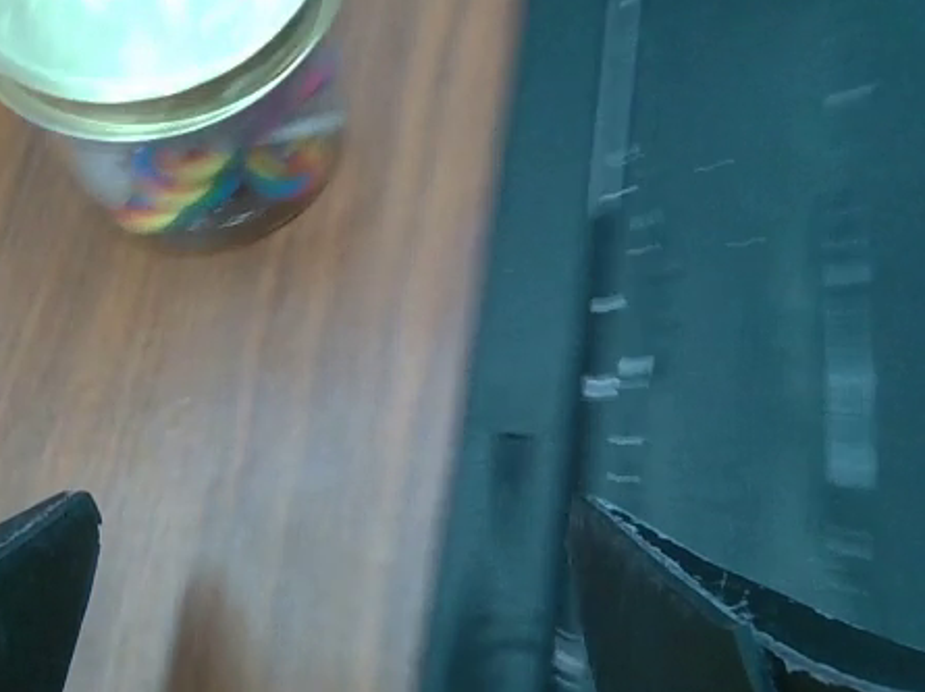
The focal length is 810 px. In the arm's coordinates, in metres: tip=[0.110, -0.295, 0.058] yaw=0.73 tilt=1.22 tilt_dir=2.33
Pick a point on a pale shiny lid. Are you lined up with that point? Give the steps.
Pale shiny lid: pixel (140, 7)
Spot straight below the gripper: (354, 564)
Error right in the picture ≈ -0.040 m
Error up in the picture ≈ 0.103 m
Picture right, in the arm's axes = (cos(yaw), sin(yaw)) = (cos(0.73), sin(0.73)) = (0.745, 0.667)
Picture up, in the arm's axes = (-sin(yaw), cos(yaw)) = (-0.667, 0.745)
Move = error right · picture right + error up · picture up = -0.040 · (0.745, 0.667) + 0.103 · (-0.667, 0.745) = (-0.099, 0.050) m
New position = tip + move = (0.110, -0.295) + (-0.099, 0.050) = (0.011, -0.245) m
Length of the move = √((-0.099)² + 0.050²) = 0.111 m
Lined up (within 0.02 m)? 0.111 ≥ 0.02, so no
